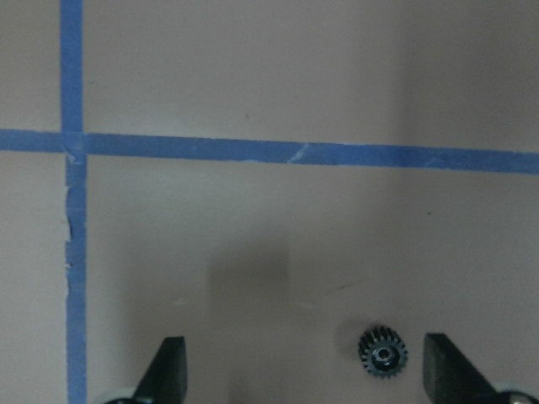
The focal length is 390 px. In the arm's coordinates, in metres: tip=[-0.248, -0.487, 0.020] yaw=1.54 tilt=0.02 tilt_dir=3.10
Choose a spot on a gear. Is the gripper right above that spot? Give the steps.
Gear: at (383, 353)
Where the gripper would land: (297, 315)
Gap right in the picture ≈ 0.041 m
Gap up in the picture ≈ -0.019 m
Picture right, in the arm's axes = (cos(yaw), sin(yaw)) = (cos(1.54), sin(1.54)) = (0.031, 1.000)
Picture up, in the arm's axes = (-sin(yaw), cos(yaw)) = (-1.000, 0.031)
Move = gap right × picture right + gap up × picture up = 0.041 × (0.031, 1.000) + (-0.019) × (-1.000, 0.031) = (0.020, 0.040) m
Goal = tip + move = (-0.248, -0.487) + (0.020, 0.040) = (-0.228, -0.447) m
Length of the move = √(0.020² + 0.040²) = 0.045 m
Lined up (within 0.02 m)? 0.045 ≥ 0.02, so no
